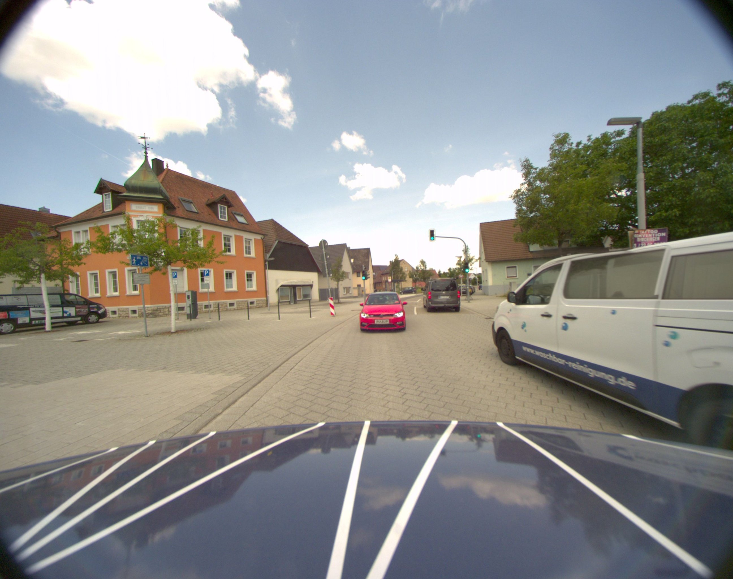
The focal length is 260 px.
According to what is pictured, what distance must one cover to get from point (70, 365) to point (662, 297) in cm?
1105

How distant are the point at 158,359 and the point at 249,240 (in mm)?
21074

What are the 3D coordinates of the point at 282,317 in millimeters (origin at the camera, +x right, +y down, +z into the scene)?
(-5220, 1551, 15719)

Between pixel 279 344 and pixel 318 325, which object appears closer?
pixel 279 344

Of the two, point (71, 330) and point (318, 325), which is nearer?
point (318, 325)

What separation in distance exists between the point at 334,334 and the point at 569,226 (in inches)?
334

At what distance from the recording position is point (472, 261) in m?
24.1

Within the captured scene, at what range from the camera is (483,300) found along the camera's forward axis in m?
23.5

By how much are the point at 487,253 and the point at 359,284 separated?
27.7 m

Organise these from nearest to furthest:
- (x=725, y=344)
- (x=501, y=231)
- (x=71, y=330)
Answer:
(x=725, y=344) → (x=71, y=330) → (x=501, y=231)

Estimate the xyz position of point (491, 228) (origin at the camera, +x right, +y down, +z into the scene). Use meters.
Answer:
(16.44, -8.54, 34.38)

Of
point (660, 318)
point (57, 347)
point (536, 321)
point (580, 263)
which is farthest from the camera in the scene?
point (580, 263)

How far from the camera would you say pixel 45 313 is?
13802 mm

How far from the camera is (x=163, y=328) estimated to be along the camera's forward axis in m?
13.3

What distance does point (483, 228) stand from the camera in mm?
34743

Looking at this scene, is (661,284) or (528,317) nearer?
(661,284)

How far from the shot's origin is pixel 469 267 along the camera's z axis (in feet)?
80.8

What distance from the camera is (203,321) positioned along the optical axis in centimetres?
1557

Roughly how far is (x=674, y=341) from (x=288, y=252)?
3096 cm

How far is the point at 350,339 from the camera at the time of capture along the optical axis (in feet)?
28.3

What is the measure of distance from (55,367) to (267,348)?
4.90 metres

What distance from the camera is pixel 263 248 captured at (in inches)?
1062

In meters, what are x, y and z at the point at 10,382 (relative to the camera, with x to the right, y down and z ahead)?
(-7.28, 1.84, 5.24)
